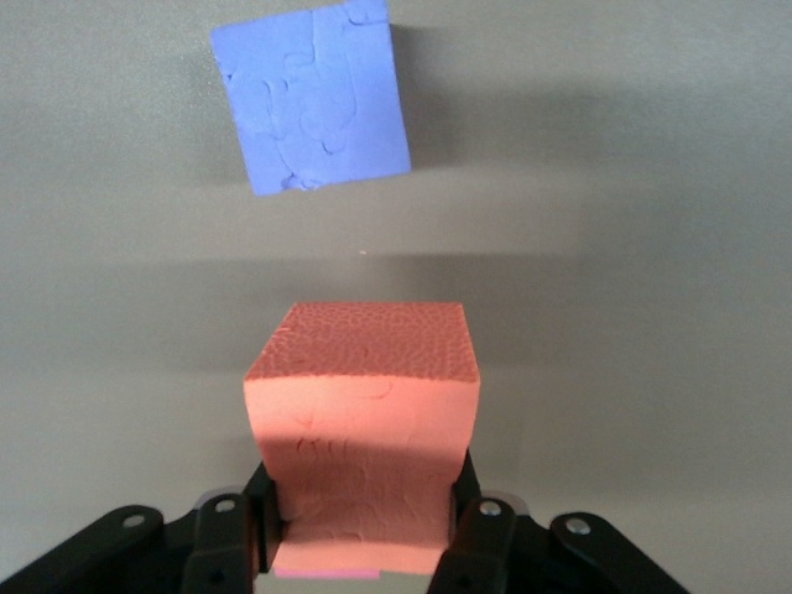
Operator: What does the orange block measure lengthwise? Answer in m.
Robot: ~0.083 m
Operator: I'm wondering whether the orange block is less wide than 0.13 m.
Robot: Yes
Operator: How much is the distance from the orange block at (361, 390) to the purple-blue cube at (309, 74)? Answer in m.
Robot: ~0.115 m
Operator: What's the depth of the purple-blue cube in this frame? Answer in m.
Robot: ~0.168 m
